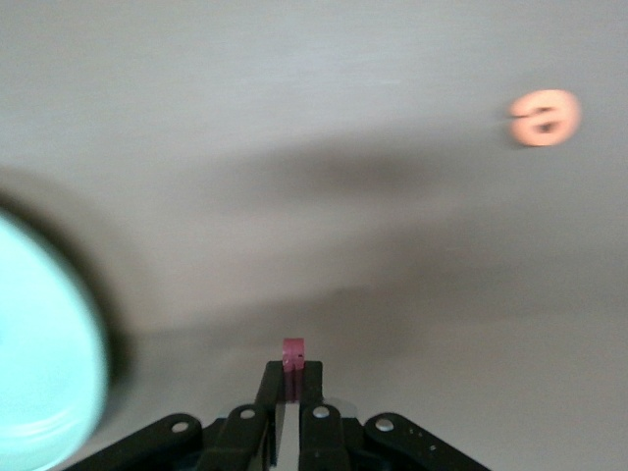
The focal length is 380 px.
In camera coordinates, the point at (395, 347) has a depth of 0.224 m.
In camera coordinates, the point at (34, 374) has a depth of 0.241 m.
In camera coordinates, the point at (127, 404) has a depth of 0.251 m.
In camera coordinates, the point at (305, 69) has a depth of 0.182 m.
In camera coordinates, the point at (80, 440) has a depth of 0.227 m.
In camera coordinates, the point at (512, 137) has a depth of 0.185 m.
